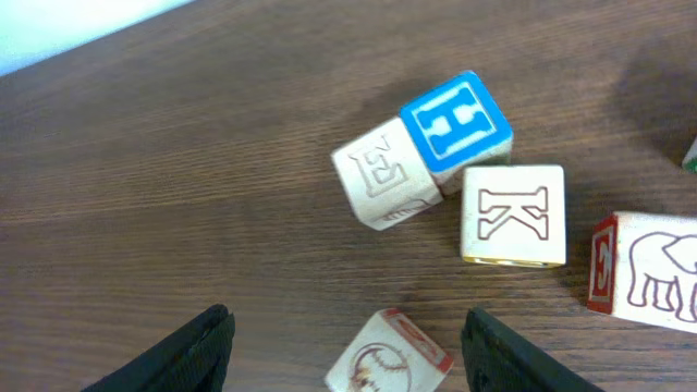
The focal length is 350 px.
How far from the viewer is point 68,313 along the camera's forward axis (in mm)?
222

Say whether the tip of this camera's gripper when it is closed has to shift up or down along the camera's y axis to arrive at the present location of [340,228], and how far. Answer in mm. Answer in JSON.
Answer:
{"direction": "up", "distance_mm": 19}

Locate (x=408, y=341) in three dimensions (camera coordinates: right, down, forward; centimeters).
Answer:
(2.1, 4.8, 11.6)

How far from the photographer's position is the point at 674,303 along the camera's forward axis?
0.092 m

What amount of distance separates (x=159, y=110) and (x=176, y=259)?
0.344 ft

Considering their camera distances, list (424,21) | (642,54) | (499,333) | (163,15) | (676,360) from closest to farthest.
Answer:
(499,333) → (676,360) → (642,54) → (424,21) → (163,15)

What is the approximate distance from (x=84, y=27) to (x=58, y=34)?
0.027 metres

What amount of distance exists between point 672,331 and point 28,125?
42.6cm

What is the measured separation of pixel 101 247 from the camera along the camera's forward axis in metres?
0.225

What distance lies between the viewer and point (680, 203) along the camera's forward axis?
4.80 inches

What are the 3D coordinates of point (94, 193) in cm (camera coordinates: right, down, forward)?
(-17.3, -0.1, 24.1)

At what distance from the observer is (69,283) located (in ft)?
0.748

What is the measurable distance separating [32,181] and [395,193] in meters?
0.299

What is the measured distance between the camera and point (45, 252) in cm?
24.5

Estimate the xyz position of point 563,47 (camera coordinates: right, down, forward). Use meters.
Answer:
(0.093, -0.063, 0.149)

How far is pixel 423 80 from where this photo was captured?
17.0 centimetres

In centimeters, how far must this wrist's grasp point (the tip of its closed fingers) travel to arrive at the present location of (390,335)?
3.0

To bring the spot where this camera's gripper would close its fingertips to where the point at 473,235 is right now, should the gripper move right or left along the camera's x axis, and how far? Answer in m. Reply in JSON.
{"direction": "right", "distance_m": 0.042}

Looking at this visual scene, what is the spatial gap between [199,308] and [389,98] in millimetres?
146

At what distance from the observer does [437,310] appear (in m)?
0.142

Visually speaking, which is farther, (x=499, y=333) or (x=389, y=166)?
(x=389, y=166)

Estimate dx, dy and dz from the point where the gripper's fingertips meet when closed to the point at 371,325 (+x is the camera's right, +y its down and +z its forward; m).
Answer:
(0.009, 0.010, 0.026)

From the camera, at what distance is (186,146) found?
21.8 cm

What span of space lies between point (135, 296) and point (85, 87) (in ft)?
0.595

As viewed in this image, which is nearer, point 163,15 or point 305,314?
point 305,314

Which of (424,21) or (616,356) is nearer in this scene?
(616,356)

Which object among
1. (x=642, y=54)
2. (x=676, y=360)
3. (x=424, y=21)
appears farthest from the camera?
(x=424, y=21)
